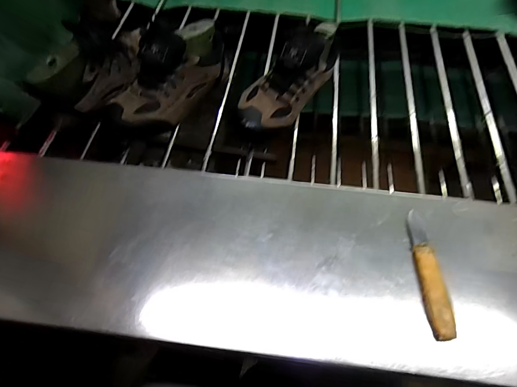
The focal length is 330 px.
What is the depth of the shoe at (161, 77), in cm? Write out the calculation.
Opposite edges: (111, 120), (220, 35)
Real span across the view ≈ 23.1 cm
Span in pixels = √((220 − 111)² + (120 − 35)²) = 138 px
Distance from the camera = focal length × real span / span in pixels = 330 × 23.1 / 138 = 55.2 cm
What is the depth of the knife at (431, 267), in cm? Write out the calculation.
Opposite edges: (412, 209), (447, 341)
Real span across the view ≈ 17.0 cm
Span in pixels = √((447 − 412)² + (341 − 209)²) = 137 px
Distance from the camera = focal length × real span / span in pixels = 330 × 17.0 / 137 = 40.9 cm
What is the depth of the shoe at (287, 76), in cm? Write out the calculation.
Opposite edges: (336, 24), (250, 129)
Real span across the view ≈ 22.6 cm
Span in pixels = √((336 − 250)² + (129 − 24)²) = 136 px
Distance from the camera = focal length × real span / span in pixels = 330 × 22.6 / 136 = 54.8 cm
